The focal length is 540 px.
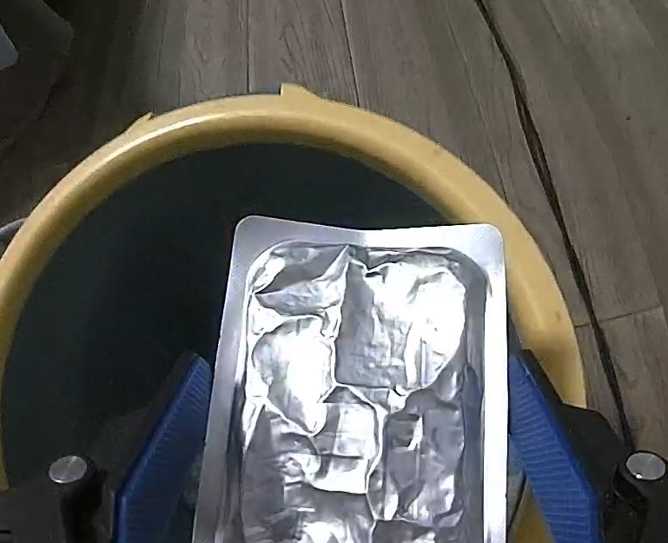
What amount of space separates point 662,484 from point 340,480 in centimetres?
6.3

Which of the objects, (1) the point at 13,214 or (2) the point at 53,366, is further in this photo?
(1) the point at 13,214

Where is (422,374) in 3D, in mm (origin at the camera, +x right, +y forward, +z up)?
(19, 113, -22)

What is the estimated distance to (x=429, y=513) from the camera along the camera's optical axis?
0.101m

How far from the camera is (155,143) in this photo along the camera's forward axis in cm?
22.4

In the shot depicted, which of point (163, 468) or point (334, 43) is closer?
point (163, 468)

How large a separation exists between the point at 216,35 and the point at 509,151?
384mm

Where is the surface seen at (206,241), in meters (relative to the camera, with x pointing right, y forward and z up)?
(-0.069, 0.285, 0.016)

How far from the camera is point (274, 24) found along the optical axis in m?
0.595

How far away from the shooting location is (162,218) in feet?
0.842

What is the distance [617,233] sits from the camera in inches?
17.11

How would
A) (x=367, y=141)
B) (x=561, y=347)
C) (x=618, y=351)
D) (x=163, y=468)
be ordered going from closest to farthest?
(x=163, y=468) < (x=561, y=347) < (x=367, y=141) < (x=618, y=351)

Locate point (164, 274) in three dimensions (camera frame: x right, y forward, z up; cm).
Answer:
(-9.5, 29.0, -0.2)

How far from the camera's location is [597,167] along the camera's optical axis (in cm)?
45.9

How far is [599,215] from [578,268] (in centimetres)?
5.6

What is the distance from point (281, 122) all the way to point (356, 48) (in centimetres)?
39.4

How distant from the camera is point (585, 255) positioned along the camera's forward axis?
435mm

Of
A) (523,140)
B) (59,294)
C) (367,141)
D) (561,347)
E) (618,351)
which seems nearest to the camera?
(561,347)

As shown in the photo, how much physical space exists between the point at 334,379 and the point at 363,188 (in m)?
0.130

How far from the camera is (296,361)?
0.383 ft

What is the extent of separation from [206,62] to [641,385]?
0.575m

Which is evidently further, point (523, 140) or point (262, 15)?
point (262, 15)

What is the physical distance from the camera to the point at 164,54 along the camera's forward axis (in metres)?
0.614
